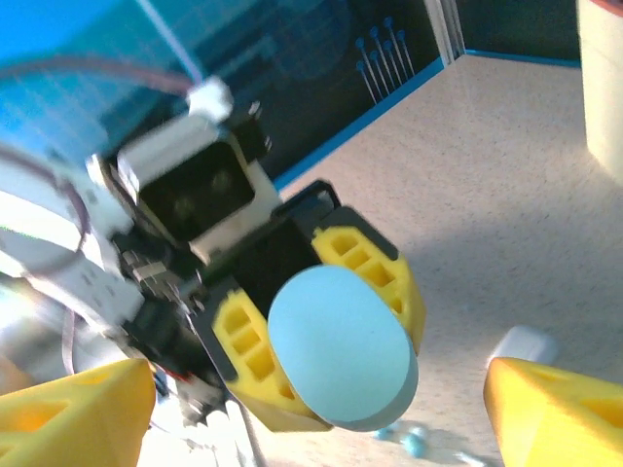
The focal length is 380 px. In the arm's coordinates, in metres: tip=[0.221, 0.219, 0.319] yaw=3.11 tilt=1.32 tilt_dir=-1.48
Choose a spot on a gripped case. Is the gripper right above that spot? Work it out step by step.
Gripped case: at (341, 350)
Where the gripper would land: (361, 421)
Offset right in the image ≈ -0.003 m
Offset up in the image ≈ 0.021 m
Image right, in the arm's axes = (cos(yaw), sin(yaw)) = (cos(3.11), sin(3.11)) = (-1.000, 0.032)
Image up, in the arm's axes = (-sin(yaw), cos(yaw)) = (-0.032, -1.000)
Move = offset right × image right + offset up × image up = -0.003 × (-1.000, 0.032) + 0.021 × (-0.032, -1.000) = (0.002, -0.021) m
Goal = tip + move = (0.221, 0.219) + (0.002, -0.021) = (0.223, 0.198) m
Distance to move = √(0.002² + (-0.021)²) = 0.021 m
Lined up (within 0.02 m)? 0.021 ≥ 0.02, so no
